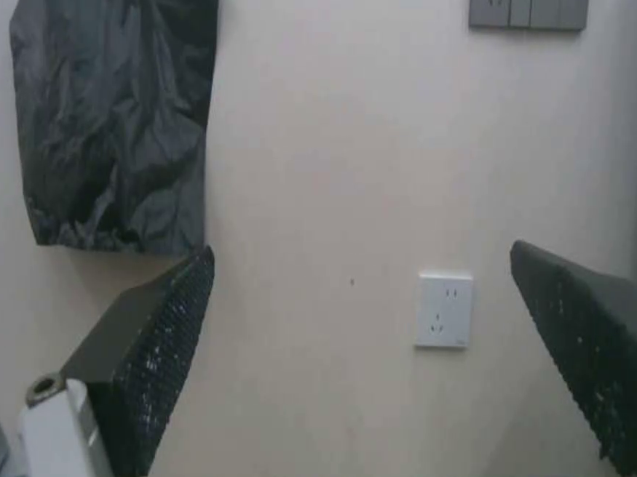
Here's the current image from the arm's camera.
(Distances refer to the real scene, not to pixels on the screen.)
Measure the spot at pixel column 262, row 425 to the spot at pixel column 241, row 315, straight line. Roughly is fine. Close to 15 centimeters.
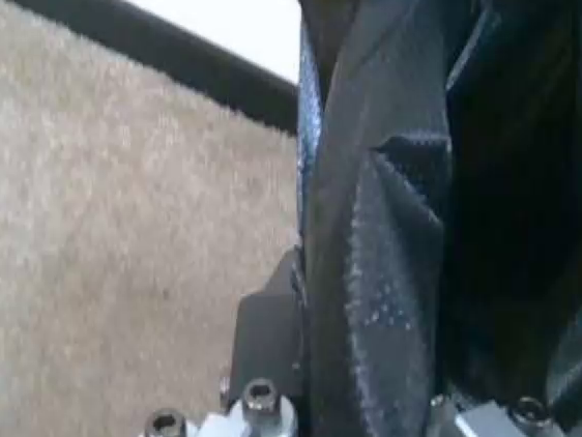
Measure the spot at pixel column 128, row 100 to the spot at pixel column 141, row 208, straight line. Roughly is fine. Close to 10 centimeters.
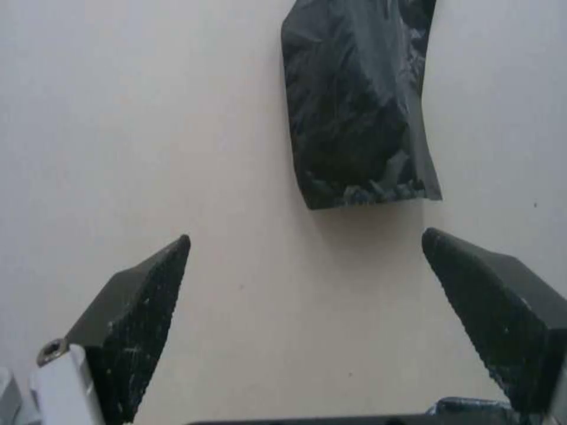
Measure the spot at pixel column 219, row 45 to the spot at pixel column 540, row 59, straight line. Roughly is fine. Close to 57 centimeters.
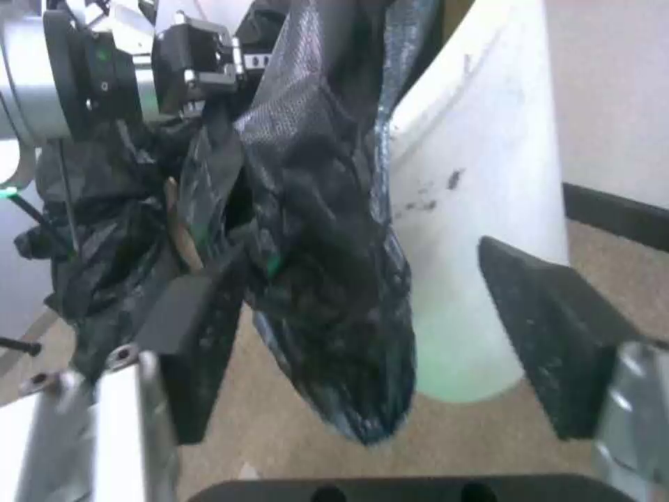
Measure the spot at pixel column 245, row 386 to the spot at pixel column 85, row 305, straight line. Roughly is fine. Close to 50 centimeters.
